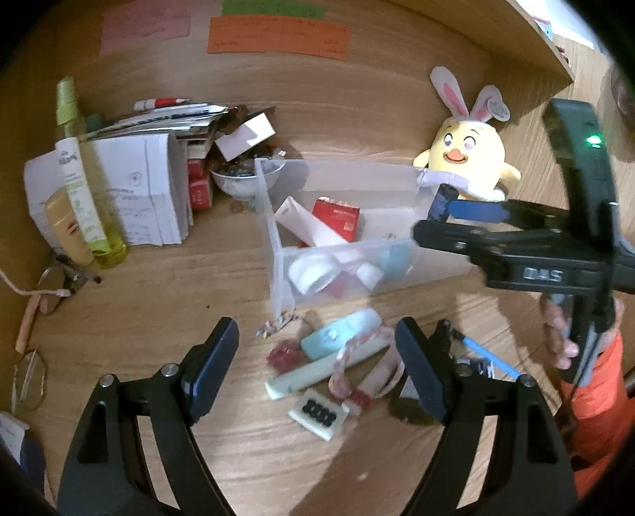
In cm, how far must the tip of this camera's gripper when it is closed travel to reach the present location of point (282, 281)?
5.3

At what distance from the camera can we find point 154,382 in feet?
0.199

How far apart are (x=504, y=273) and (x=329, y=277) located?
12.7 cm

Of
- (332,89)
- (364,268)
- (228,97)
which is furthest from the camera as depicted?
(332,89)

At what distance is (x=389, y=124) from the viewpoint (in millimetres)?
389

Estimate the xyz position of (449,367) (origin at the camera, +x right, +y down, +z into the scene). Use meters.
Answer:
(0.046, 0.039, 0.070)

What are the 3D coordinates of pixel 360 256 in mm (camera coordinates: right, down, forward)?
(32, -1, 183)

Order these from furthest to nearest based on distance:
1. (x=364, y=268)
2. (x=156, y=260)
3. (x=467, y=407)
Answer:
(x=156, y=260)
(x=364, y=268)
(x=467, y=407)

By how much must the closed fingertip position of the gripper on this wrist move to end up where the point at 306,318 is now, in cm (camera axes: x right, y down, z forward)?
(-0.9, 1.9, 8.2)

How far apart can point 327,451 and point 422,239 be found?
16.2 cm

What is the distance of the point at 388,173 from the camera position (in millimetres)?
323

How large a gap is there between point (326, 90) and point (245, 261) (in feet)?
0.953

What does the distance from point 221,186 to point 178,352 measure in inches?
8.57

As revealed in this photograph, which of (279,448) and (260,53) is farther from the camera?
(260,53)

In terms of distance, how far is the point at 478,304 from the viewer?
24.6 centimetres

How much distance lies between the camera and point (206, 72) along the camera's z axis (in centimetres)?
24.6

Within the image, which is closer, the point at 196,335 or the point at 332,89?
the point at 196,335

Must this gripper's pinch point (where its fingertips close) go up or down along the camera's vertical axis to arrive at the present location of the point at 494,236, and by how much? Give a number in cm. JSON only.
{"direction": "up", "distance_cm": 4.6}

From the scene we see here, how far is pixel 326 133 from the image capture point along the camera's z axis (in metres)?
0.375

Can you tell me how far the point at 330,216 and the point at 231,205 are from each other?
13.7cm

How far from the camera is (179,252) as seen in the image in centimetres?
24.7

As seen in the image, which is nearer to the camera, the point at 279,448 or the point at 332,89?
the point at 279,448

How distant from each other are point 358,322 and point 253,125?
0.849 feet

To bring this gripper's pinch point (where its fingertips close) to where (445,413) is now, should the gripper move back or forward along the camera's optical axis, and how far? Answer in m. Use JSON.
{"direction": "back", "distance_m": 0.075}

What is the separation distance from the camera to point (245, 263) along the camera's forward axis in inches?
9.81

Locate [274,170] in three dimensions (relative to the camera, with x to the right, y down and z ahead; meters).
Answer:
(-0.052, -0.104, 0.277)

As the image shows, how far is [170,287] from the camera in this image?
211 millimetres
